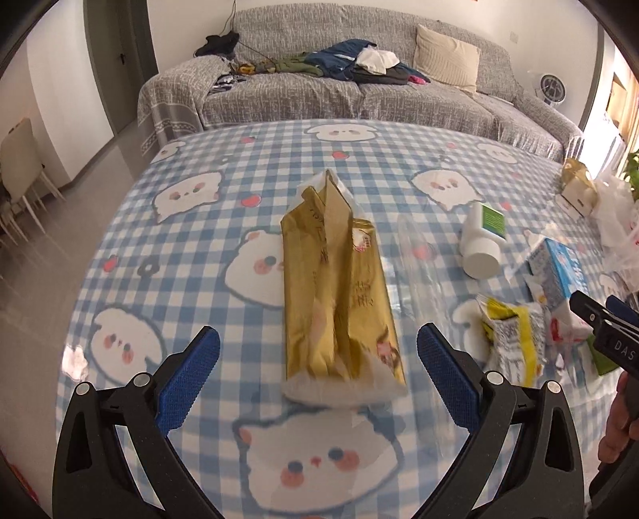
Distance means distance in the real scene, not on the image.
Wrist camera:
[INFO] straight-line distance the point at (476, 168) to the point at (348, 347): 38.1 centimeters
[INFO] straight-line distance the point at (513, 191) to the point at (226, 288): 42.9 centimeters
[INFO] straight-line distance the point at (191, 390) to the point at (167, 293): 14.6 centimeters
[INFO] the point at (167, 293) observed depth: 19.2 centimeters
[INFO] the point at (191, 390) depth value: 7.6 centimeters
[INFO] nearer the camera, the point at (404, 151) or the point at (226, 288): the point at (226, 288)
